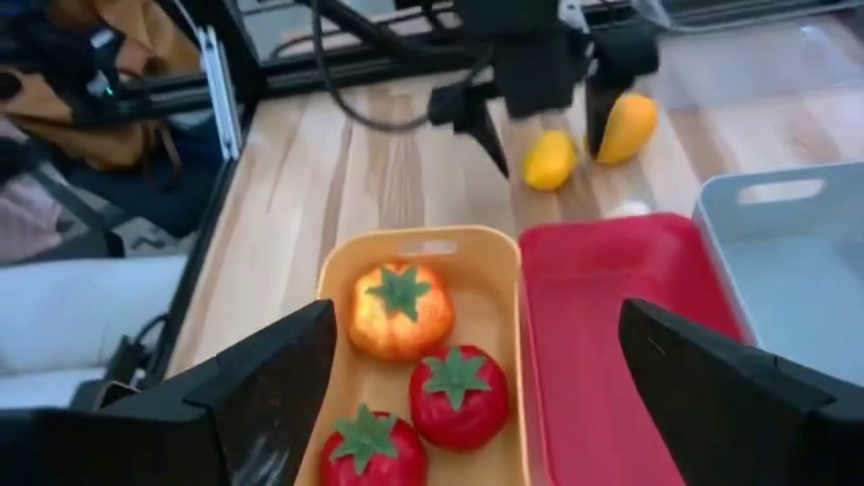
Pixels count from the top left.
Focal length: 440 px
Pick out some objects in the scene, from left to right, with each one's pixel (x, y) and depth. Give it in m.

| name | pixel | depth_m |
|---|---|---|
| white chair | [61, 321] | 0.633 |
| brown bag | [153, 45] | 0.973 |
| red tomato | [375, 448] | 0.257 |
| orange persimmon | [401, 312] | 0.307 |
| red tomato | [459, 394] | 0.267 |
| orange plastic bin | [479, 266] | 0.344 |
| yellow lemon | [551, 161] | 0.401 |
| red plastic bin | [589, 421] | 0.304 |
| light blue plastic bin | [786, 249] | 0.347 |

